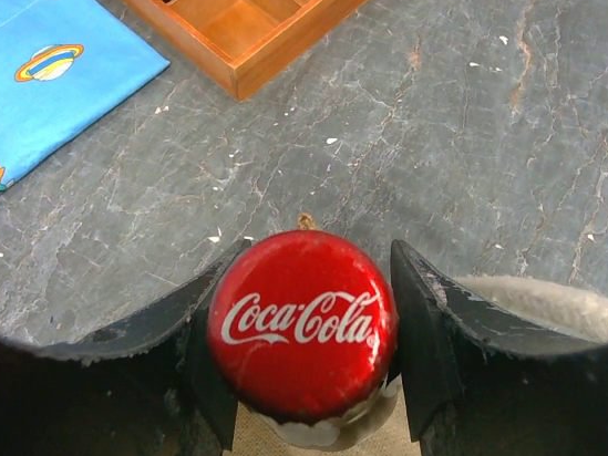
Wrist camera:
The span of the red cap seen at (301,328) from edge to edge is 4 cm.
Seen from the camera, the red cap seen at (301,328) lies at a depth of 8 cm.
